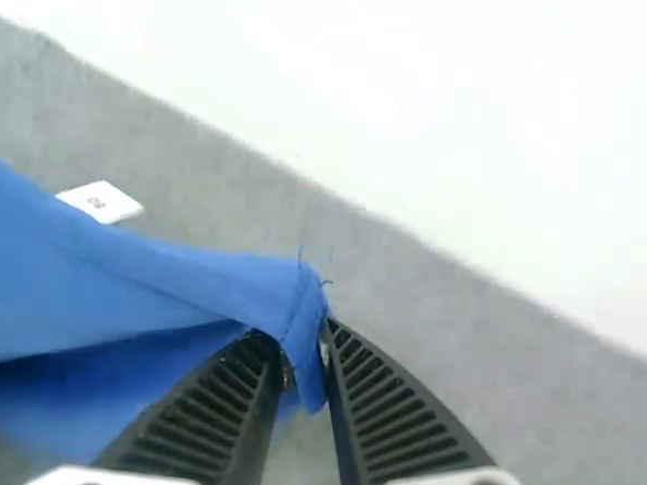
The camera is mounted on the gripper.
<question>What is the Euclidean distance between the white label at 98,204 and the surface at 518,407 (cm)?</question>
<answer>roughly 44.0 centimeters</answer>
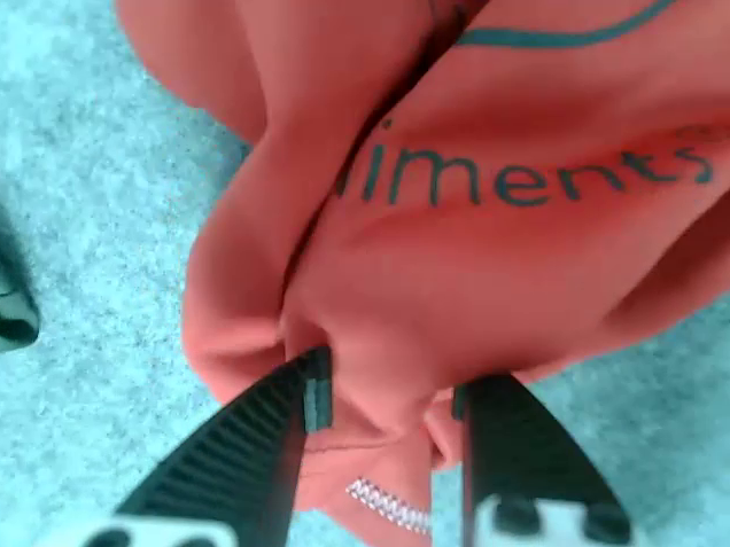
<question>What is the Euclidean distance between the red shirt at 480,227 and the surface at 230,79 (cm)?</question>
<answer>roughly 6.8 centimeters</answer>
